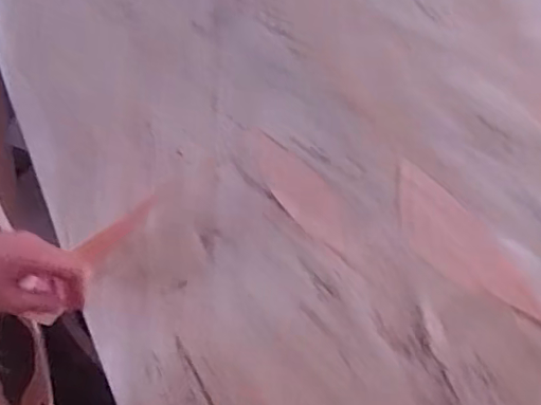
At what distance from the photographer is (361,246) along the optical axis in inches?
25.07

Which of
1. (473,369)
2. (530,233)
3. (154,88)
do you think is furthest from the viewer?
(154,88)

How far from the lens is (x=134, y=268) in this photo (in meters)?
0.652

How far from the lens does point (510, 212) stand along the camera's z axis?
2.145 feet

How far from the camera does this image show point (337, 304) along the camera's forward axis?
0.615 m

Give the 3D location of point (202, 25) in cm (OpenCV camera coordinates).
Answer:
(-8.9, -23.3, 77.6)

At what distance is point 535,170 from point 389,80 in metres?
0.206

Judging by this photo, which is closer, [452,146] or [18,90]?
[452,146]

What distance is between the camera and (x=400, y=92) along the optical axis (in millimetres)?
723

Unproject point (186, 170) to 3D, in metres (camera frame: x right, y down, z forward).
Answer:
(-0.096, -0.037, 0.683)

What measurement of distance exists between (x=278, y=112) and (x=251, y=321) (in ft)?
0.826

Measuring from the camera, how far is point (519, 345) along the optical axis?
1.940ft

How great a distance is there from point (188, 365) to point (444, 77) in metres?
0.461

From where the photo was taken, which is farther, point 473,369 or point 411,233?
point 411,233

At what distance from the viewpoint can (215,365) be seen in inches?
23.57

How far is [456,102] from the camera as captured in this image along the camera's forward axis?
2.327ft

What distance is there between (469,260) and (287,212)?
0.677 ft

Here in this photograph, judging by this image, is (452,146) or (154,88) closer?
(452,146)

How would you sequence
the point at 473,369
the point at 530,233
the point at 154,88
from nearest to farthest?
the point at 473,369 → the point at 530,233 → the point at 154,88

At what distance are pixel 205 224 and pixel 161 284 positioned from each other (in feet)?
0.265

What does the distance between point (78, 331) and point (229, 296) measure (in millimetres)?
835

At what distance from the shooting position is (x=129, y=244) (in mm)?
658

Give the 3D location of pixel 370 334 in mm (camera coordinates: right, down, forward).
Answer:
(102, 135, 598)
